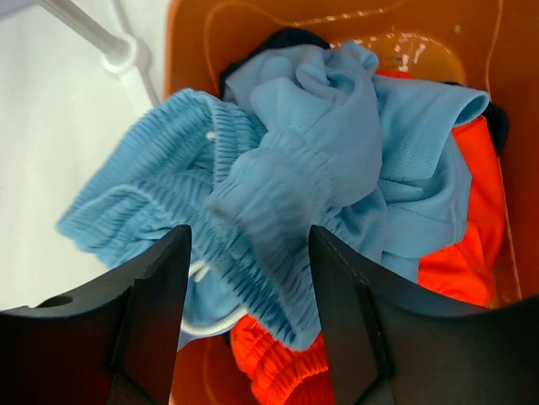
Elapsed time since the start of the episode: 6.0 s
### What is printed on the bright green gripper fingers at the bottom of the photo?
The gripper fingers are black rather than bright green, and no print is visible on them.

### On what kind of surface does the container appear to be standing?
A plain, whitish surface

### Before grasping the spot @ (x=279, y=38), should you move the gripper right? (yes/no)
Yes.

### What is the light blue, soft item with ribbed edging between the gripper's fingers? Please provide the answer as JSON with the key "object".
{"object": "garment"}

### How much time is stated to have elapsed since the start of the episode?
6.0 seconds

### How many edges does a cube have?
A cube has twelve edges.

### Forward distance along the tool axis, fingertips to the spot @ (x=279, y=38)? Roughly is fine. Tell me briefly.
Estimated 26 cm.

